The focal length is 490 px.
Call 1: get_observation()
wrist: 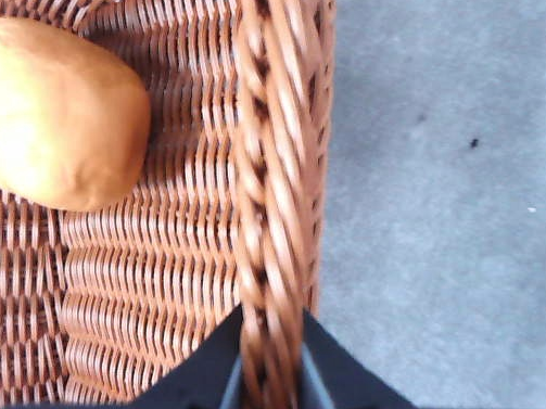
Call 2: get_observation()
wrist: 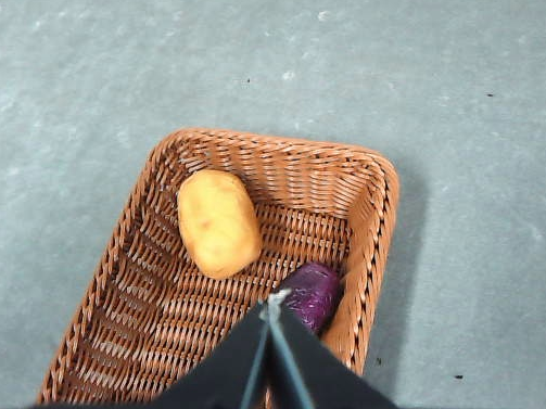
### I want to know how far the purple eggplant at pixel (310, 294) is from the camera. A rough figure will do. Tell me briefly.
Roughly 323mm from the viewpoint.

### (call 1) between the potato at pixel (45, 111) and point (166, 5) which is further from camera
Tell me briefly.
Point (166, 5), by depth.

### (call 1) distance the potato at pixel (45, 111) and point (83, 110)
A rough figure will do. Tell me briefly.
Best guess: 11mm.

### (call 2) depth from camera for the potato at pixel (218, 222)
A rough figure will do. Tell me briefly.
The camera is 339mm from the potato at pixel (218, 222).

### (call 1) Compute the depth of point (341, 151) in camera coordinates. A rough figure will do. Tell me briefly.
Its depth is about 227mm.

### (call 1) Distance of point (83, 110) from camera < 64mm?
No.

